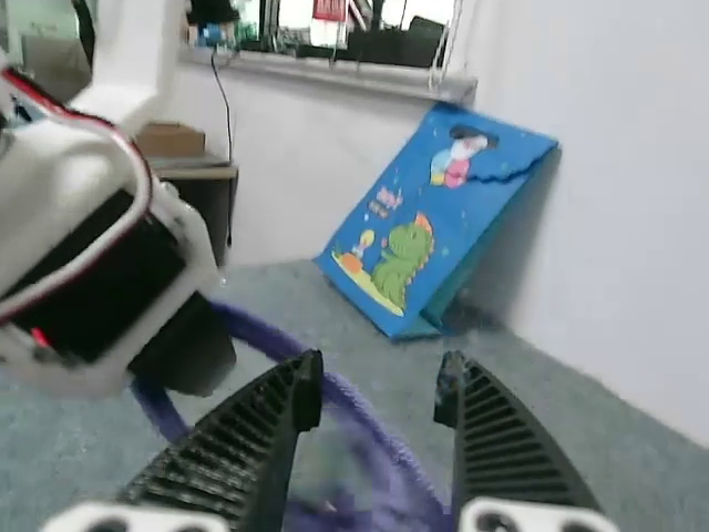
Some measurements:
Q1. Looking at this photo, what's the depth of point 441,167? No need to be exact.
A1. In camera coordinates, point 441,167 has a depth of 592 mm.

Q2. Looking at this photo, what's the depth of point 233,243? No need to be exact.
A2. In camera coordinates, point 233,243 has a depth of 1307 mm.

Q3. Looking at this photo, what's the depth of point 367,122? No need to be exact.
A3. In camera coordinates, point 367,122 has a depth of 787 mm.

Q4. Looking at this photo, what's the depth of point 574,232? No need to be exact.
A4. In camera coordinates, point 574,232 has a depth of 511 mm.

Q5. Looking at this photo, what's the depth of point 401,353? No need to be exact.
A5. In camera coordinates, point 401,353 has a depth of 506 mm.

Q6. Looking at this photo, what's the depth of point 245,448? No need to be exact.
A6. In camera coordinates, point 245,448 has a depth of 88 mm.

